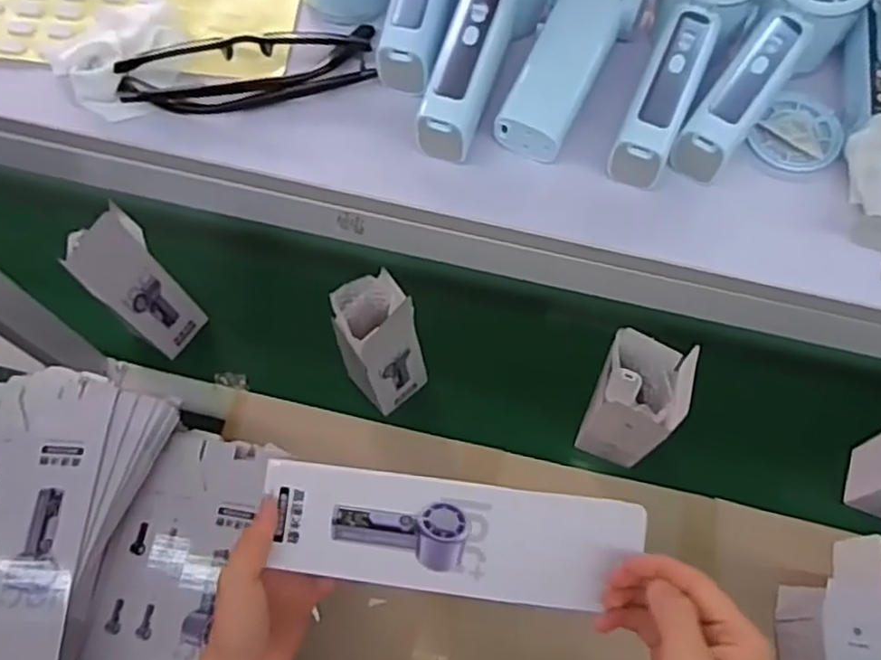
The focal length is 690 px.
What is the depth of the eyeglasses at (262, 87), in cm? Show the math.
Endpoints: (117, 84), (369, 53)
Real span: about 15.1 cm
Span in pixels = sqrt((369 - 117)^2 + (84 - 53)^2) = 254 px
Distance from the camera = focal length * real span / span in pixels = 690 * 15.1 / 254 = 41.0 cm
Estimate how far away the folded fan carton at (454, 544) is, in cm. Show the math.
Endpoints: (265, 495), (644, 544)
Real span: about 24.0 cm
Span in pixels = sqrt((644 - 265)^2 + (544 - 495)^2) = 382 px
Distance from the camera = focal length * real span / span in pixels = 690 * 24.0 / 382 = 43.4 cm
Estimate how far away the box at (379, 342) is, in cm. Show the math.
Endpoints: (354, 279), (396, 409)
Real span: about 15.2 cm
Span in pixels = sqrt((396 - 354)^2 + (409 - 279)^2) = 137 px
Distance from the camera = focal length * real span / span in pixels = 690 * 15.2 / 137 = 76.6 cm
